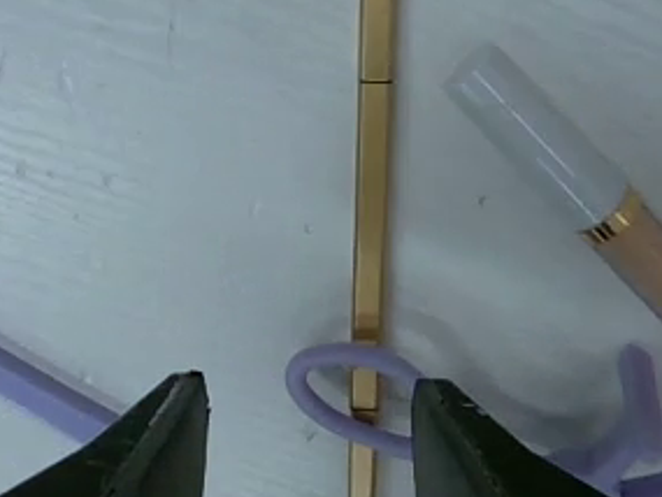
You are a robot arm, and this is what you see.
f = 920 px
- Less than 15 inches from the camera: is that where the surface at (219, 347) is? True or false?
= true
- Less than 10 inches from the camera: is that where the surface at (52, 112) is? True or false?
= true
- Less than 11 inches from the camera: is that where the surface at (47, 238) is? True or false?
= true
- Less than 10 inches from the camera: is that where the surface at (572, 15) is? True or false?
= true
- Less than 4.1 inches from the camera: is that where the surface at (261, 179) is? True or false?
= false
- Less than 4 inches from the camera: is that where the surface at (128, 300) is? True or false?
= false
